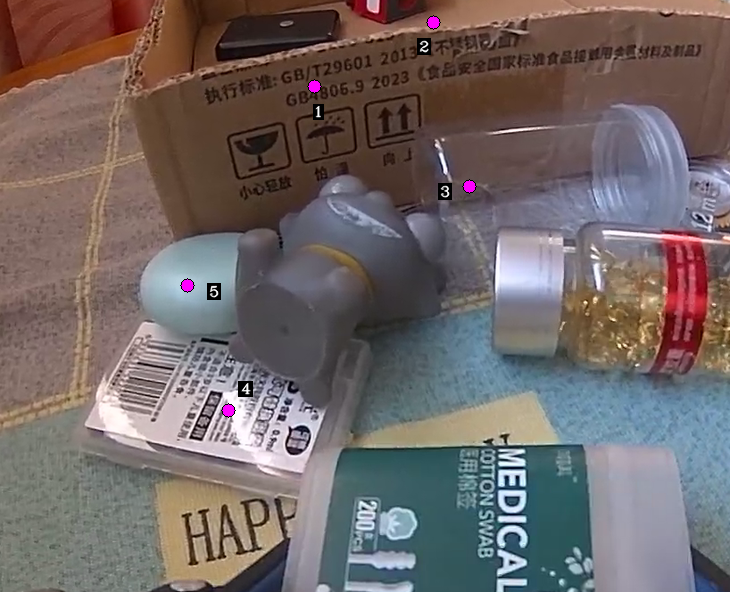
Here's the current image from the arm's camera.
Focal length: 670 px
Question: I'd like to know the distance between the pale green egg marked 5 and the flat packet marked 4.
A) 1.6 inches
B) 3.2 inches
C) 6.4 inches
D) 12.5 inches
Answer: A

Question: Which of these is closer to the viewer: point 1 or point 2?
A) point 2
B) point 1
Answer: B

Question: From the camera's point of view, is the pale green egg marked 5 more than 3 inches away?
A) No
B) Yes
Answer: B

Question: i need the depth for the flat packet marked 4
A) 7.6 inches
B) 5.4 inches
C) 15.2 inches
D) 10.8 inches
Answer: A

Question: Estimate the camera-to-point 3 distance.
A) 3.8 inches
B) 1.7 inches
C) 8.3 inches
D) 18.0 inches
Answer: C

